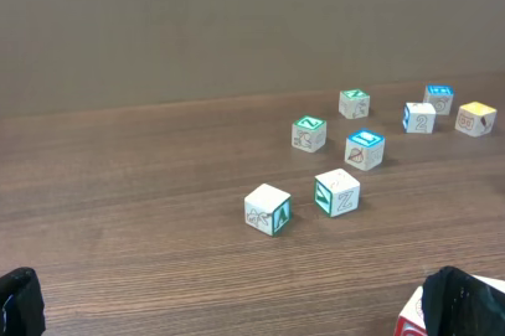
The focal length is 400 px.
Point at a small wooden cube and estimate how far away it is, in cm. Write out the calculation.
Position in the image: (475, 113)
Opposite edges: (458, 113), (492, 125)
Size in pixels = sqrt((492 - 458)^2 + (125 - 113)^2) = 36 px
Actual size: about 4.1 cm
Distance = focal length * actual size / size in pixels = 400 * 4.1 / 36 = 45.6 cm
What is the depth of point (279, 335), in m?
0.267
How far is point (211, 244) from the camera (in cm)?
34.6
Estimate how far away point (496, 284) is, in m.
0.258
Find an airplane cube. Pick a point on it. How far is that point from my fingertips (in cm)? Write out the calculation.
Where the fingertips would meet: pixel (237, 288), depth: about 9.5 cm
Airplane cube: pixel (365, 140), depth: about 42.9 cm
Forward = object depth - fingertip depth = 42.9 - 9.5 = 33.4 cm
Right of the fingertips: about 13.3 cm
Down from the fingertips: about -3.9 cm
Distance = sqrt(forward^2 + right^2 + down^2) = sqrt(33.4^2 + 13.3^2 + (-3.9)^2) = 36.2 cm
